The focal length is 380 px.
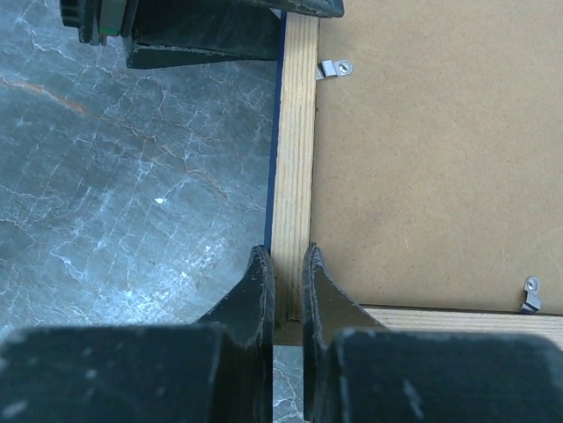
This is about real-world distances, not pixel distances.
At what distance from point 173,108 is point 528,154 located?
0.21 m

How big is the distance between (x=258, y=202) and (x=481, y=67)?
0.15 metres

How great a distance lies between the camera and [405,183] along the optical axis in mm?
184

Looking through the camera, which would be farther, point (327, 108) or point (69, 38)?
point (69, 38)

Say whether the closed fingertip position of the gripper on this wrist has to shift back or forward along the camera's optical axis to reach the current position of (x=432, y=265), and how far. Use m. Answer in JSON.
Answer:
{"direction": "forward", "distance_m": 0.030}

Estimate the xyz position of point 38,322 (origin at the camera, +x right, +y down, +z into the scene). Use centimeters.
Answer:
(-14.1, 6.5, 22.4)

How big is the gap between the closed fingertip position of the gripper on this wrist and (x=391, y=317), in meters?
0.05

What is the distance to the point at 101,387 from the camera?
31 mm

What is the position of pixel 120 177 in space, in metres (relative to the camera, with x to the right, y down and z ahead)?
(-0.102, -0.021, 0.243)

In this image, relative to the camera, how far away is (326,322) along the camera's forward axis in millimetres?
77

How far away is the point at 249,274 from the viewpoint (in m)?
0.11

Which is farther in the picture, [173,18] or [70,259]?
[70,259]

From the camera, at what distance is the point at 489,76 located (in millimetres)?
205

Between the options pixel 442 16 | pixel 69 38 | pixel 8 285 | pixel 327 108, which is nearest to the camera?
pixel 327 108

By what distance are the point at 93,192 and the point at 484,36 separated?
249 millimetres

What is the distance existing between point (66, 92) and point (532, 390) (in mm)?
295

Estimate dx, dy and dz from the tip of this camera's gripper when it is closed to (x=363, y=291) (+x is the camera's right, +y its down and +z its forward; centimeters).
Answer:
(3.4, 1.9, 2.1)

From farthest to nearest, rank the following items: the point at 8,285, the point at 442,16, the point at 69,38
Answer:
the point at 69,38 → the point at 8,285 → the point at 442,16

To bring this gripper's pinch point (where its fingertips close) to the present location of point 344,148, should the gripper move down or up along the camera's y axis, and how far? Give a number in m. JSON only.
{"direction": "up", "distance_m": 0.047}

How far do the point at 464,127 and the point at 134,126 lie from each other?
201 millimetres

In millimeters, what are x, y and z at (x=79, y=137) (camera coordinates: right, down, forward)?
(-130, -48, 250)

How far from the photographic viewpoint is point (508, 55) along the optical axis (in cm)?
21.0

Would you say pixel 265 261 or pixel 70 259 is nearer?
pixel 265 261

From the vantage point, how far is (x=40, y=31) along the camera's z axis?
0.878 ft

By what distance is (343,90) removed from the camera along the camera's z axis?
18.7cm

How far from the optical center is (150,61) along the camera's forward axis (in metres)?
0.17

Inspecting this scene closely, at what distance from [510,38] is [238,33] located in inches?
6.14
